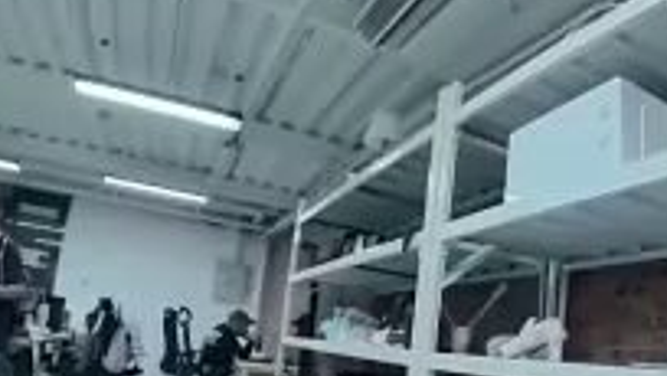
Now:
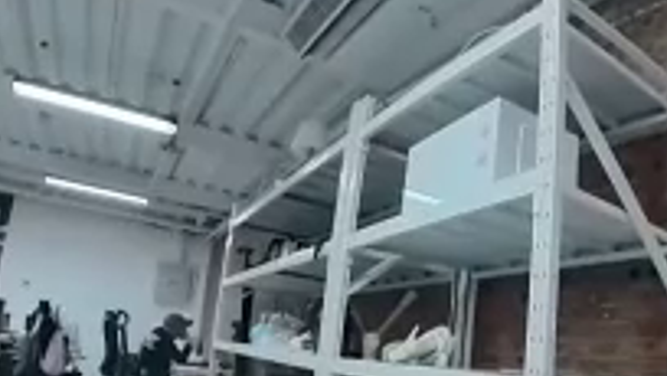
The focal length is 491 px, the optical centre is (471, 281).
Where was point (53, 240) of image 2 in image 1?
[112, 239]
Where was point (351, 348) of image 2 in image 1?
[444, 342]
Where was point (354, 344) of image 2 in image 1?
[446, 339]
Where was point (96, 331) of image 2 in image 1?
[157, 329]
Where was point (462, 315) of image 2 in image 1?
[553, 308]
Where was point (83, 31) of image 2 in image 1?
[145, 27]
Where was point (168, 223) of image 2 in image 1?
[226, 222]
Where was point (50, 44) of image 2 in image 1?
[111, 41]
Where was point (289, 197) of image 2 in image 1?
[363, 191]
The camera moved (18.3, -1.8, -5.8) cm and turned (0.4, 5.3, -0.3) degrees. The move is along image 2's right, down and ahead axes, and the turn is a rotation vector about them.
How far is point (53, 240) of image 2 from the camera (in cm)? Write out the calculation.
Same point in image 1: (112, 239)
Lens distortion: too large to triangulate
Depth ≈ 512.2 cm
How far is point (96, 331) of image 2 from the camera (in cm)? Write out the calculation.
Same point in image 1: (157, 329)
Lens distortion: too large to triangulate
Depth ≈ 531.1 cm
